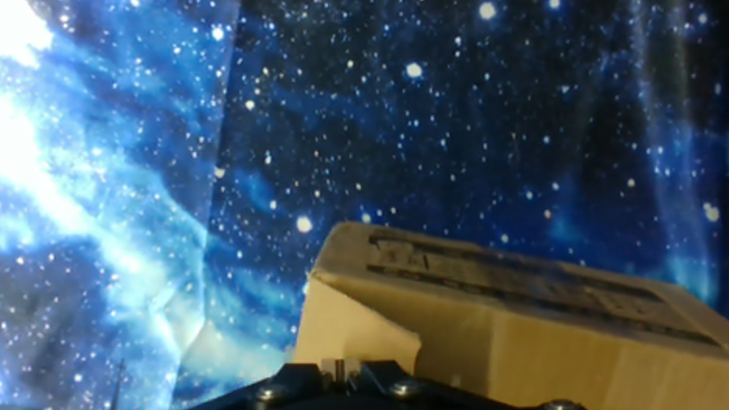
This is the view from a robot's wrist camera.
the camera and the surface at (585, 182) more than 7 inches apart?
Yep.
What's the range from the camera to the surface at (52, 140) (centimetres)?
Somewhere near 41.0 centimetres.
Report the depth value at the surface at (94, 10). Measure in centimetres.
The camera is 39.9 centimetres from the surface at (94, 10).
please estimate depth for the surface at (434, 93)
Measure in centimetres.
I'd say 40.3 centimetres.
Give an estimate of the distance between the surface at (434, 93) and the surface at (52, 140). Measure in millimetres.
225 millimetres or so.
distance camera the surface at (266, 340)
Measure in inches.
Around 16.8 inches.
